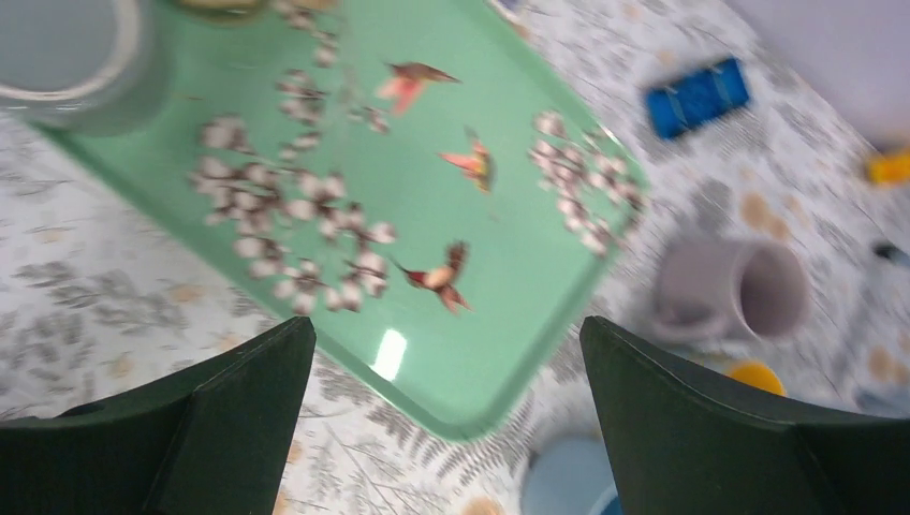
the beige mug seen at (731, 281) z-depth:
0.379 metres
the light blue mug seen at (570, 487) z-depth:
0.365 metres
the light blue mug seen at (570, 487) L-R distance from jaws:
right: 0.092 metres
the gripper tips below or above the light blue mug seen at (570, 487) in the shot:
above
